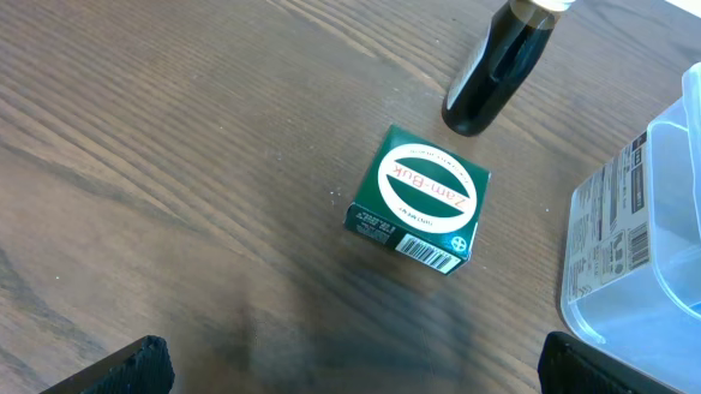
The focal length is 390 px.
Measured along the approach axis, the fingertips are short of the small bottle by 16.3cm.
To grasp the container at column 643, row 296, the jaws have to slide right.
The separation between the fingertips and the green square box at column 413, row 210 measures 11.5cm.
You point straight at the small bottle after moving 8.9cm right and 5.8cm up.
Along where the gripper points, the separation between its tips and the container at column 643, row 296 is 6.0cm.
